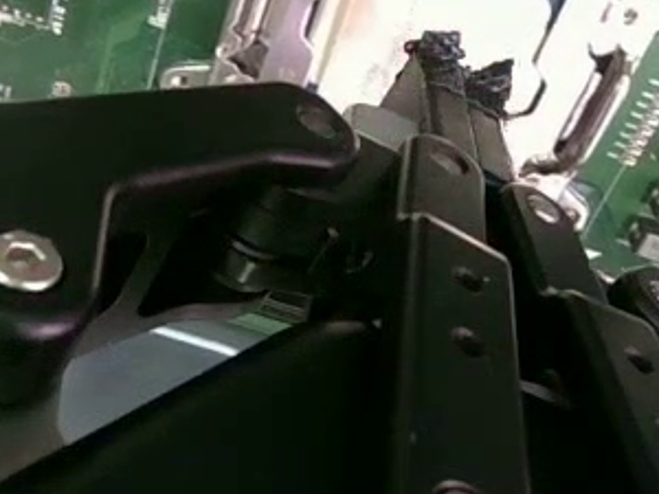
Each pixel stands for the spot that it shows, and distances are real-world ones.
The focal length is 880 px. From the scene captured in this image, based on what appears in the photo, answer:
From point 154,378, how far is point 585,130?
0.115 m

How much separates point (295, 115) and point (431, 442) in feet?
0.177

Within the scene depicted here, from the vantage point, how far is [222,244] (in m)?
0.108

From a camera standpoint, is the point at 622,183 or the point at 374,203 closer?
the point at 374,203

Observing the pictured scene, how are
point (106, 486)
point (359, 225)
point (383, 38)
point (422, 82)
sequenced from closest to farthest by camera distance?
point (106, 486), point (359, 225), point (422, 82), point (383, 38)

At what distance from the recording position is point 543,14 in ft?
0.550

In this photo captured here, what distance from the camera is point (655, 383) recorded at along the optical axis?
90mm

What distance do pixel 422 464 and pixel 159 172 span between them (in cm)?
4.1

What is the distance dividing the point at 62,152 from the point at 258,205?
0.089 ft

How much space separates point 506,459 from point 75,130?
0.172ft

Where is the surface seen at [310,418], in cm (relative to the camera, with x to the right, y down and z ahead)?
(-0.2, 1.5, 7.7)

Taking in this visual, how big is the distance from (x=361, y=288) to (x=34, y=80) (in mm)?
125

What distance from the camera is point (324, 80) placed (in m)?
0.181

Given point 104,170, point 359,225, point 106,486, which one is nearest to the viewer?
point 106,486

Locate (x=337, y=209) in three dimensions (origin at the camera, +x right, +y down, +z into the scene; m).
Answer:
(0.001, -0.005, 0.110)

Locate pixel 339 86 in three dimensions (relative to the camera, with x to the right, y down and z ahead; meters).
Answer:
(0.002, -0.034, 0.181)

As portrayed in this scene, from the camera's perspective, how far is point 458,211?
10.9 centimetres

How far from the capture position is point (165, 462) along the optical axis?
68mm

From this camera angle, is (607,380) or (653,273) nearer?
(607,380)

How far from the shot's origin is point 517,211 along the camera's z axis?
0.121 m

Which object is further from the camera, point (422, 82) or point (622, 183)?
point (622, 183)

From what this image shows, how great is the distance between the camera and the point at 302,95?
0.378 ft

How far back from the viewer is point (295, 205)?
0.353ft
